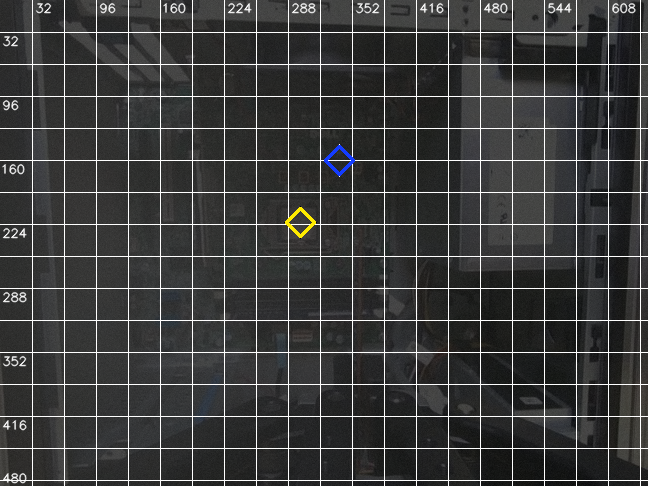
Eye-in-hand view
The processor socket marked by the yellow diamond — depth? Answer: 14.7 inches
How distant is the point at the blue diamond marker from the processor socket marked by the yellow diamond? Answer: 2.7 inches
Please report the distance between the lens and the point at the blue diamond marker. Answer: 14.8 inches
